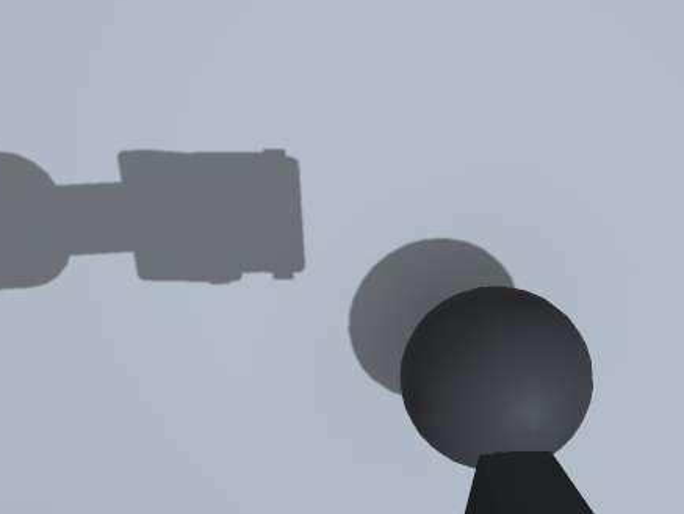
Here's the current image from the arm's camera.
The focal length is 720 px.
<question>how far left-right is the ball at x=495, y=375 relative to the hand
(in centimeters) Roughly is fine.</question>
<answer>Around 7 centimeters right.</answer>
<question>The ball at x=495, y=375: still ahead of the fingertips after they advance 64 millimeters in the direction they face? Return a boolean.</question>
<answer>false</answer>
